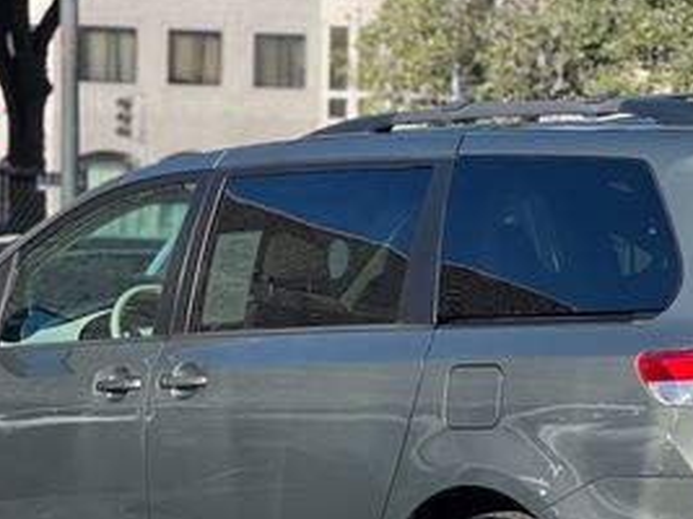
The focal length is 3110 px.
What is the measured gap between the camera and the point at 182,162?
31.8ft

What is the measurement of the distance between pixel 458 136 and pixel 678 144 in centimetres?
84

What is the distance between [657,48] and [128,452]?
4323 centimetres

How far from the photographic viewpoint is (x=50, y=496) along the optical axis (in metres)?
9.65

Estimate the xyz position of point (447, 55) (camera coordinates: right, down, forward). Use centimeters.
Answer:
(211, -425, 6502)

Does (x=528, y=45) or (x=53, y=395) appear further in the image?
(x=528, y=45)

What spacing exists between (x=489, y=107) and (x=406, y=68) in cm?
5704

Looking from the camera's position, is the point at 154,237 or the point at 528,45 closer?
the point at 154,237

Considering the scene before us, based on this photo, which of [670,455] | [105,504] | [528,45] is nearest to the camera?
[670,455]

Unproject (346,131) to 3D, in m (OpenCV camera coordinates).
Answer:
(0.00, -0.38, 9.33)

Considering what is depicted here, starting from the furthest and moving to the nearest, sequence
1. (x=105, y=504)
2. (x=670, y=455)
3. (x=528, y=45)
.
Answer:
(x=528, y=45), (x=105, y=504), (x=670, y=455)

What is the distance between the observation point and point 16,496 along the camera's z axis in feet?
32.0

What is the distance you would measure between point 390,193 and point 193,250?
0.84 meters

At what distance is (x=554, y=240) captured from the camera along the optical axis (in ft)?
27.4

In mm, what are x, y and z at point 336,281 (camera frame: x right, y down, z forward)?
(-30, 63, 8946)

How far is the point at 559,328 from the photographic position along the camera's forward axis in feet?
26.9

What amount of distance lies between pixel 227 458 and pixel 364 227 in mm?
790

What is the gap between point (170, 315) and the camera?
9409 mm

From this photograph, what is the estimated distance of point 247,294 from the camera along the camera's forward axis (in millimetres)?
9202

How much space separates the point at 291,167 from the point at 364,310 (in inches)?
23.3

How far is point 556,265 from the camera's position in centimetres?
830

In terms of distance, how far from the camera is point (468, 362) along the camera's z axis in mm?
8365

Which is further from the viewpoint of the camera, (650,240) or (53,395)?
(53,395)
